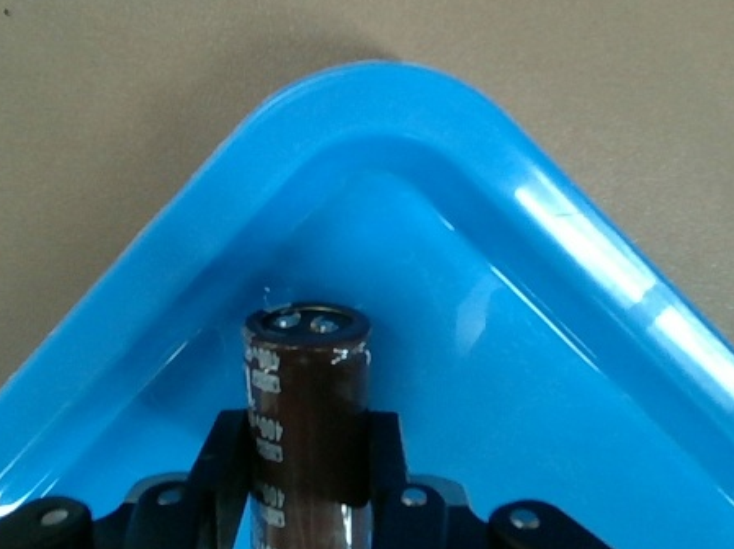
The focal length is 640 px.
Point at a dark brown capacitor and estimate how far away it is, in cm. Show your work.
Pixel: (306, 358)
Edge pixels: (255, 447), (366, 443)
Size in the image = sqrt((366 - 255)^2 + (447 - 443)^2) = 111 px
Actual size: about 2.5 cm
Depth = focal length * actual size / size in the image = 640 * 2.5 / 111 = 14.4 cm
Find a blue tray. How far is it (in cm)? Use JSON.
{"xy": [546, 371], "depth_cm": 16.3}
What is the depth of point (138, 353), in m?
0.139
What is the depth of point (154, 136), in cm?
15.5
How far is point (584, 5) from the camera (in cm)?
14.5
